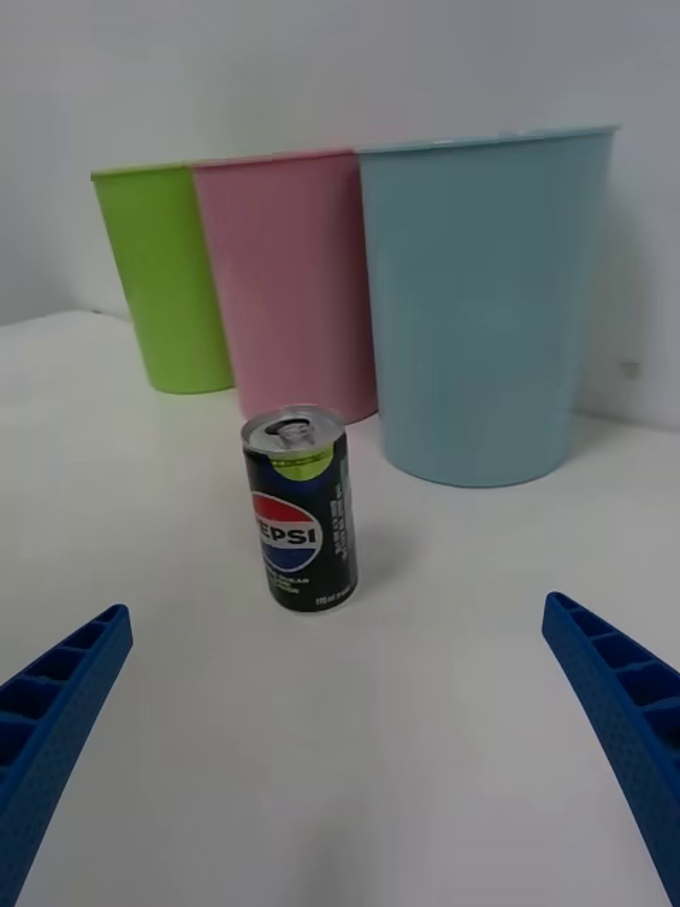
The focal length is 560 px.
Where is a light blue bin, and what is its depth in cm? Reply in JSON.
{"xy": [480, 281], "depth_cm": 33.2}
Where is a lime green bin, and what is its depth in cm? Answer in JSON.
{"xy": [155, 231], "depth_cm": 52.1}
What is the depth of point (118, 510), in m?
0.417
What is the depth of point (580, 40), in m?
0.377
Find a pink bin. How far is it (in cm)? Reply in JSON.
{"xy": [289, 257], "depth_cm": 43.0}
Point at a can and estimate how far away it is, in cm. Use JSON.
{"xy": [298, 474], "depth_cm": 26.3}
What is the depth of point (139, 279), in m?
0.555
